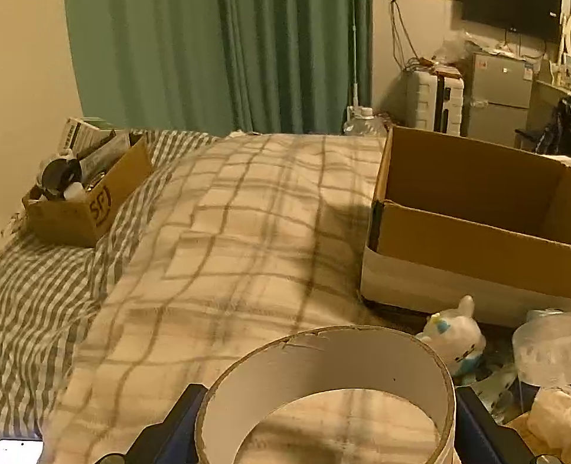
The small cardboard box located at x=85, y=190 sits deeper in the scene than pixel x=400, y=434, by 34 cm.
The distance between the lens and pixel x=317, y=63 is 221 cm.
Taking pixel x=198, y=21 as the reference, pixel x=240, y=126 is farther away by 74 cm.
